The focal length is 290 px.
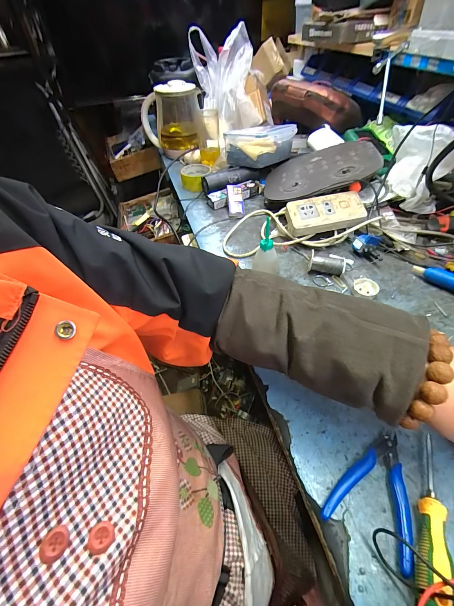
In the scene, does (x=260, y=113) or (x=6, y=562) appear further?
(x=260, y=113)

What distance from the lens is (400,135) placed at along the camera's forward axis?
23.02 inches

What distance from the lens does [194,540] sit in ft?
0.914

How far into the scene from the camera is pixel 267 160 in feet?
2.554

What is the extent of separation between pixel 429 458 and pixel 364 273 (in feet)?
1.048

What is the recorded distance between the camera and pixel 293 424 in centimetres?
35.2

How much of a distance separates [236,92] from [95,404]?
101.4cm

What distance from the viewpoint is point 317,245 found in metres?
0.592

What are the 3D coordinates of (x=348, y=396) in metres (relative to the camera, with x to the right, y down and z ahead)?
(0.114, 0.087, 0.269)

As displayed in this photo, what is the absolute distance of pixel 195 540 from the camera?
0.915ft

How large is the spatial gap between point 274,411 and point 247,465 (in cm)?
26.1

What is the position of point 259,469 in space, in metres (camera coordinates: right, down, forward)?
(0.063, 0.321, 0.554)

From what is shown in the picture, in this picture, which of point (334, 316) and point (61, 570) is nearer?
point (61, 570)

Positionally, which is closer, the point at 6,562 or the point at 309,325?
the point at 6,562

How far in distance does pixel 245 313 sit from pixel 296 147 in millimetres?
861

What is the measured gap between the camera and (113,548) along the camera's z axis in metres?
0.185

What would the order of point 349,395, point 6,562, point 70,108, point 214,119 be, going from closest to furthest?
point 6,562 → point 349,395 → point 214,119 → point 70,108

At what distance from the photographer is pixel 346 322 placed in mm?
269

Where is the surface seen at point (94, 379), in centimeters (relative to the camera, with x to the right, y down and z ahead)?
(-10.2, 5.9, 22.1)

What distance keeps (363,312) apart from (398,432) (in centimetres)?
17.5

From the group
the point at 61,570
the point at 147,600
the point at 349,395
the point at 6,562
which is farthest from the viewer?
the point at 349,395

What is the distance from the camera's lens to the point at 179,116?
1026 millimetres

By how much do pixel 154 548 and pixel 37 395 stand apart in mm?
153
